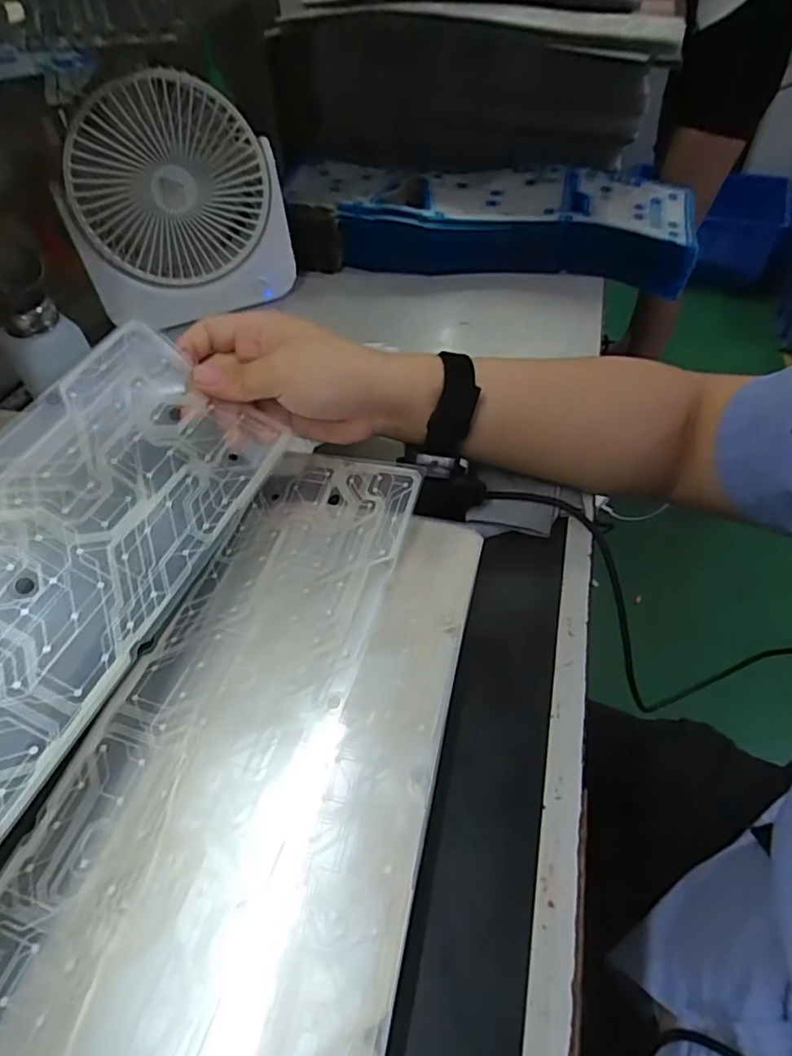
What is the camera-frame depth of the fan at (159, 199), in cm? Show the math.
Edge pixels: (134, 71), (201, 318)
Real size across the line of sight ≈ 22.9 cm
Apparent size = sqrt((201 - 134)^2 + (318 - 71)^2) = 256 px
Focal length ≈ 590 px
Distance = focal length * real size / apparent size = 590 * 22.9 / 256 = 52.8 cm
